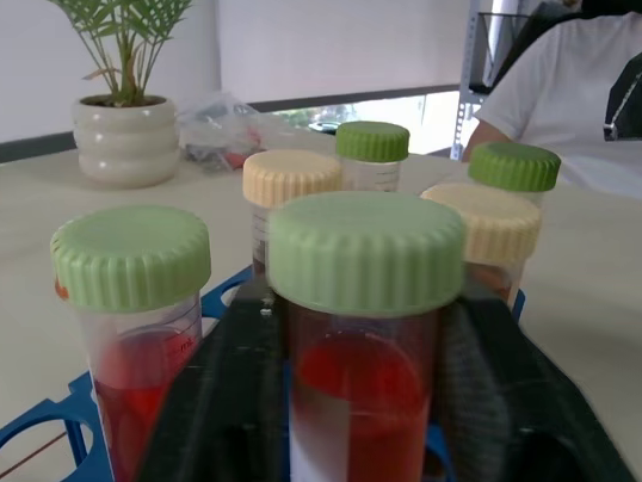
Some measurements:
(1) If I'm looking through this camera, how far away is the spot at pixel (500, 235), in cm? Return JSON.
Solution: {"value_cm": 12.9}
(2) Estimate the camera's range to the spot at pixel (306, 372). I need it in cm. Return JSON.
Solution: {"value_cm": 8.4}
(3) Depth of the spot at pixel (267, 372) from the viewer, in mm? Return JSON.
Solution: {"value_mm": 65}
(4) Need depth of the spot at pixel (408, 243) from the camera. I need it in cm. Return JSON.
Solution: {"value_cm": 6.8}
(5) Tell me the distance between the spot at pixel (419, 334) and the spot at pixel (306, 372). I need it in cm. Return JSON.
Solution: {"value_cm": 2.1}
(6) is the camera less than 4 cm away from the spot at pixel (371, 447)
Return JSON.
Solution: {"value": false}
